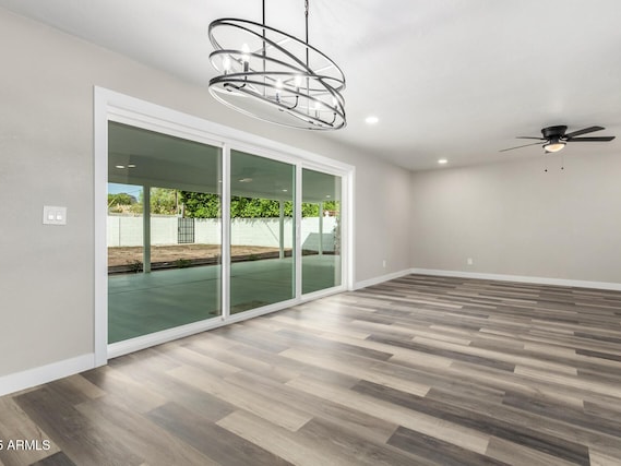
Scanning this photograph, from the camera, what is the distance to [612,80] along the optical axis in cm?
317

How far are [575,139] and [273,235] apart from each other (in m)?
4.38

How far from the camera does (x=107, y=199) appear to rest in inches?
113

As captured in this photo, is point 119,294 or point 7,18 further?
point 119,294

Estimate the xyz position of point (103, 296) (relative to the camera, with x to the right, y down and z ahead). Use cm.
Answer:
(-171, 52, 281)

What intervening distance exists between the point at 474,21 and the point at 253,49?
169 centimetres

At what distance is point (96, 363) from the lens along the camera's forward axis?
108 inches

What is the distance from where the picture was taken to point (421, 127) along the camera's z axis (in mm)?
4749

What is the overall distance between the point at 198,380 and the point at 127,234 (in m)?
1.51

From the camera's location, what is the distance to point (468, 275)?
7.55 m

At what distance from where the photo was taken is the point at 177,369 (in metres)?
2.68

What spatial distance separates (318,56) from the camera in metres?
2.80

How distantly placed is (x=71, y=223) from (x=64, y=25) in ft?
4.76

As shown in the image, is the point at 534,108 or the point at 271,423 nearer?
the point at 271,423

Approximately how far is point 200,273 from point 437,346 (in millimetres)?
2584

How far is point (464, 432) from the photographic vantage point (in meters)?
1.80

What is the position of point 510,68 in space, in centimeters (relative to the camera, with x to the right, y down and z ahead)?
(183, -151, 297)

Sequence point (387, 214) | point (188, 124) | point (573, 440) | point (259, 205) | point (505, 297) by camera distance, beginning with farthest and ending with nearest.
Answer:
1. point (387, 214)
2. point (505, 297)
3. point (259, 205)
4. point (188, 124)
5. point (573, 440)

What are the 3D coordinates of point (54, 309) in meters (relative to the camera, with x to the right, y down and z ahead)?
(-1.90, 0.57, 2.54)

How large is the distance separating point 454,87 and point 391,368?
284 cm

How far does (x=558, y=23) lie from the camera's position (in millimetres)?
2306

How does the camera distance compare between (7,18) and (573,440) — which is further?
(7,18)

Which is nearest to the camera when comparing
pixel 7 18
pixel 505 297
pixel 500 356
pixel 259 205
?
pixel 7 18
